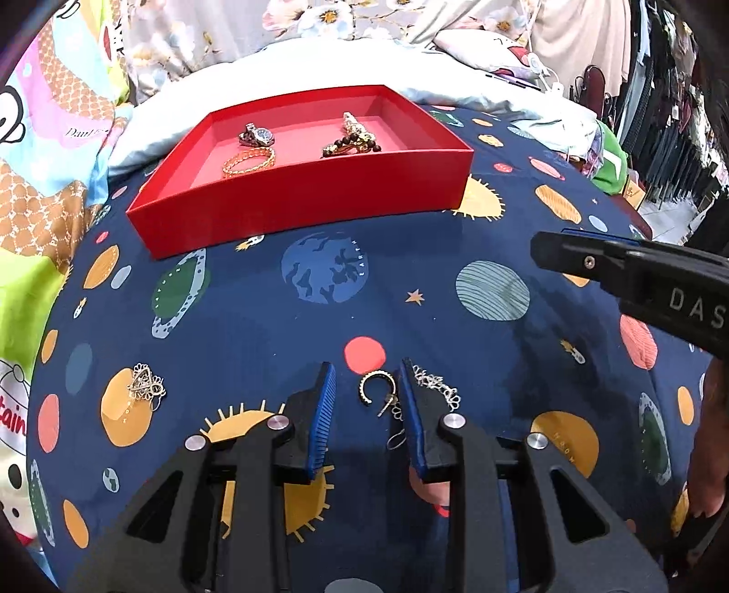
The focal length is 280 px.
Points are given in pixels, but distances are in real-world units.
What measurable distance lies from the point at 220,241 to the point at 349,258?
0.308ft

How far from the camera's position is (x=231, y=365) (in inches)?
5.02

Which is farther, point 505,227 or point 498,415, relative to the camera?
point 505,227

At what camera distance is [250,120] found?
0.295m

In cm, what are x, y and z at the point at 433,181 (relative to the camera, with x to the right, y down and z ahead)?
(4.6, -7.6, 17.3)

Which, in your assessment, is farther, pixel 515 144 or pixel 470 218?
pixel 515 144

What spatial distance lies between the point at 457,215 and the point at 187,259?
0.199 metres

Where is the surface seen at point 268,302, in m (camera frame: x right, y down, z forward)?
(-0.054, 0.003, 0.150)

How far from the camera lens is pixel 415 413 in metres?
0.081

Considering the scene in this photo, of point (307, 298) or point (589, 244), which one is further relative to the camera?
point (307, 298)

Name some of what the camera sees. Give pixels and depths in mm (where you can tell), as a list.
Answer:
- silver filigree dangle [397,411]
- red tray [319,201]: 170 mm
- silver filigree earring [146,388]: 115 mm

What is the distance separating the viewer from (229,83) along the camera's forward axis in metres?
0.452

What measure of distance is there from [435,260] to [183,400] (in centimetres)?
16.5

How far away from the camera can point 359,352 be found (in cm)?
13.4

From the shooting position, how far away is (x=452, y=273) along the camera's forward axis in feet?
0.534

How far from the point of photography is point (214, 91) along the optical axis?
1.364 feet

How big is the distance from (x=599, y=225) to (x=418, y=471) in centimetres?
29.2

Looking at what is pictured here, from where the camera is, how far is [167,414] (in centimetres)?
10.9
